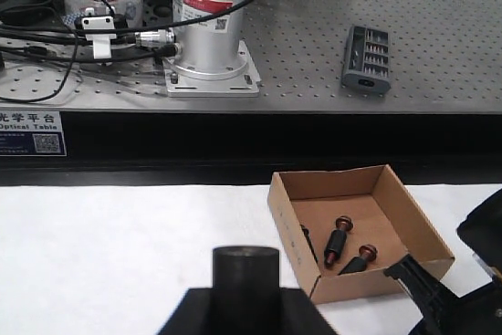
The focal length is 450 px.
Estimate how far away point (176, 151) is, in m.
0.612
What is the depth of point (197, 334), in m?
0.091
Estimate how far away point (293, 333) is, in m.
0.094
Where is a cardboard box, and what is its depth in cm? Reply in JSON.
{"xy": [371, 195], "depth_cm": 57.1}
